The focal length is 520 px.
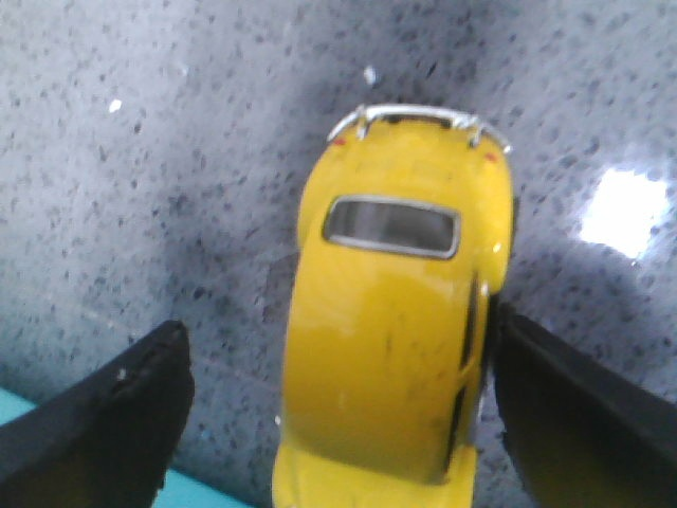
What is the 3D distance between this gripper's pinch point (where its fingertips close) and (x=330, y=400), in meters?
0.023

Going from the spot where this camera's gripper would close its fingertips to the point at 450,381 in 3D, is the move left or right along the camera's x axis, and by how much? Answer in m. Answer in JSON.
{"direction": "right", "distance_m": 0.019}

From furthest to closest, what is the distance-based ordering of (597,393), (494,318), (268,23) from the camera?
(268,23) → (494,318) → (597,393)

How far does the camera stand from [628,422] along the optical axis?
7.1 cm

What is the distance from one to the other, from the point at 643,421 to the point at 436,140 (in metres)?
0.059

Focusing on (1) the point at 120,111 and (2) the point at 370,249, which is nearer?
(2) the point at 370,249

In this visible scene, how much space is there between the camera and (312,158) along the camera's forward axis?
13.3 cm

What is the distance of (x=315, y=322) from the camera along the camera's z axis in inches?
3.66

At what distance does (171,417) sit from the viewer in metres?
0.103

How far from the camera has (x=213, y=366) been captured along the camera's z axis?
151mm

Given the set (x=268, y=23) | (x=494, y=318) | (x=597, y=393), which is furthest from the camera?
(x=268, y=23)

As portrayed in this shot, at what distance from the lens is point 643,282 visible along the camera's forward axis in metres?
0.116

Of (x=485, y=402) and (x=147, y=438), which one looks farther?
(x=485, y=402)

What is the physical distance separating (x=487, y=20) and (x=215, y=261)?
9.2 cm

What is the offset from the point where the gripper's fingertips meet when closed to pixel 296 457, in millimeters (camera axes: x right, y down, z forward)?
(-8, 12, -12)

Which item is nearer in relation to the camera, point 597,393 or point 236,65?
point 597,393

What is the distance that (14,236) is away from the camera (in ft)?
0.543

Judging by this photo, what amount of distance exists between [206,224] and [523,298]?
85mm

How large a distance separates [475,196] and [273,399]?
0.086 metres

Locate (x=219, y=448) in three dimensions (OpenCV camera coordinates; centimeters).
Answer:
(-3.5, 6.3, 15.5)

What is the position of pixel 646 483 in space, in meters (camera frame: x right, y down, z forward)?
(0.037, 0.030, 0.063)

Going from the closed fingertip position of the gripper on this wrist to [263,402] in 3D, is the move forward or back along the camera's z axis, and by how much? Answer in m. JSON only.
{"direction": "forward", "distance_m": 0.032}

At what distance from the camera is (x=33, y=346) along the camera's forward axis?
0.170 m

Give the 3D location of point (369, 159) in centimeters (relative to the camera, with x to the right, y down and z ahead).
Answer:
(0.6, -1.4, 10.2)

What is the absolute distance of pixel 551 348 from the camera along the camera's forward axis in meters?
0.097

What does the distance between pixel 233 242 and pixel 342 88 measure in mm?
51

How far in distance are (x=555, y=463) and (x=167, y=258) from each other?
0.361 ft
